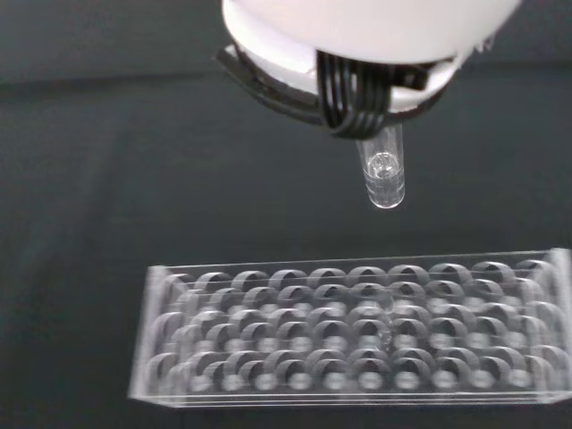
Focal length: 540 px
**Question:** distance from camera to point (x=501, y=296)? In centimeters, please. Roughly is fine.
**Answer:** 38 centimeters

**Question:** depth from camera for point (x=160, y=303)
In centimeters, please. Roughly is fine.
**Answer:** 37 centimeters

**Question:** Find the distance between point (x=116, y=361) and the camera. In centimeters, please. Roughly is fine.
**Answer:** 41 centimeters

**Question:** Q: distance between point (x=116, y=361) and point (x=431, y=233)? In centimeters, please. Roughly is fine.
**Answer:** 25 centimeters

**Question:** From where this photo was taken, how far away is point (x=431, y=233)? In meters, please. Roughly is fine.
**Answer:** 0.41 meters

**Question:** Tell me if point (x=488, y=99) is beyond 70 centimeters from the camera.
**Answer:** no

